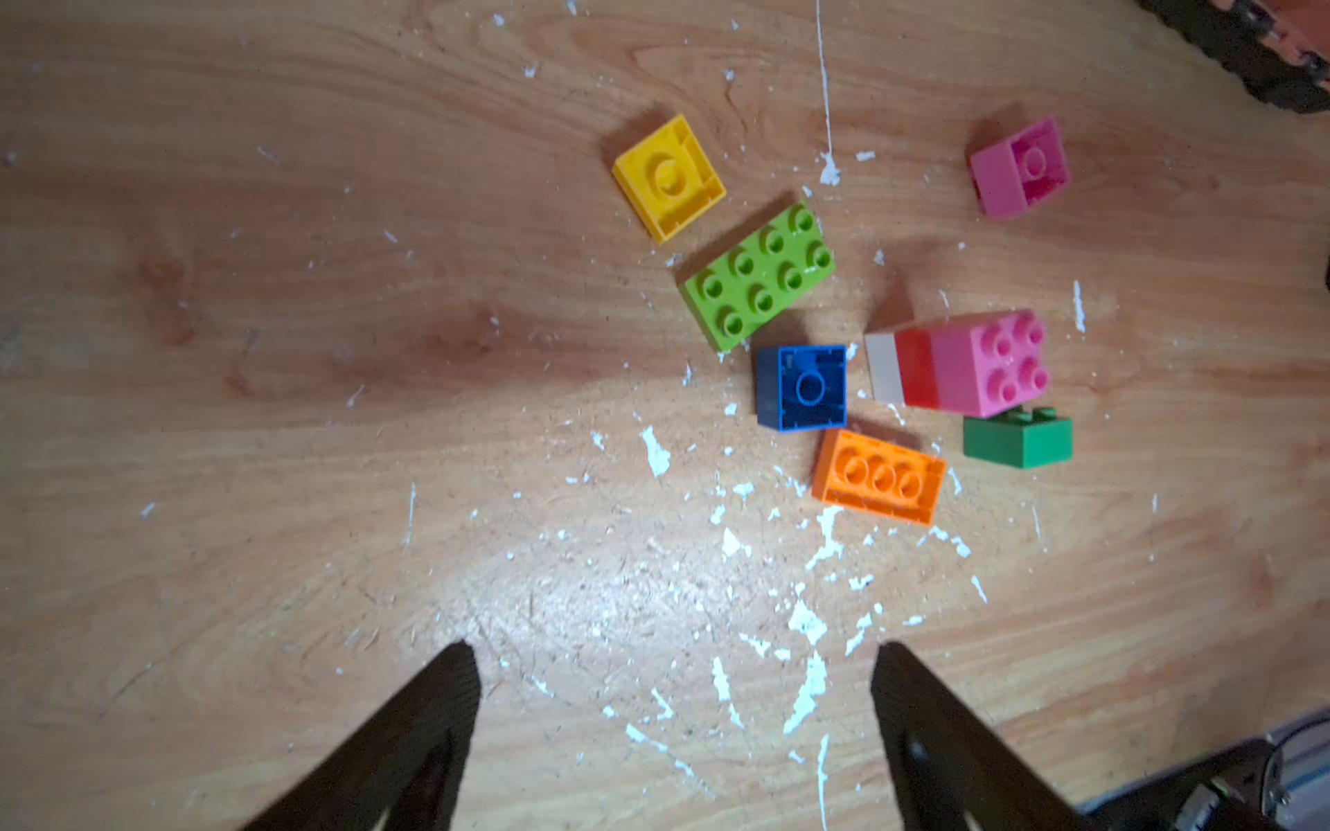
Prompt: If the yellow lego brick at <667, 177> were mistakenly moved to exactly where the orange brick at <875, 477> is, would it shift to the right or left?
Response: right

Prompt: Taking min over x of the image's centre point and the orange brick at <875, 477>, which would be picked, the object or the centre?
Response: the centre

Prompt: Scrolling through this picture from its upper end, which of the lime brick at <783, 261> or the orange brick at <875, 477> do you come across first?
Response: the lime brick

